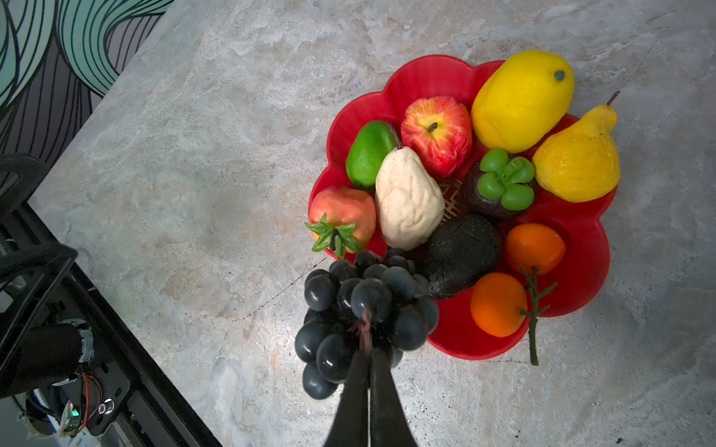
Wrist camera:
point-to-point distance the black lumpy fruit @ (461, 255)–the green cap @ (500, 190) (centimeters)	5.8
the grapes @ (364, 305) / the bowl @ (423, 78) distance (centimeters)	23.2
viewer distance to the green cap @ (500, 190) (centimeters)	20.1
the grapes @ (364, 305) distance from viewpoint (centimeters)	10.3
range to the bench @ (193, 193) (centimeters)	33.6
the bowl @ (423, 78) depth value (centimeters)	25.4
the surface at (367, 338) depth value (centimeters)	9.6
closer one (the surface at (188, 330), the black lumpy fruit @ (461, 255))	black lumpy fruit @ (461, 255)
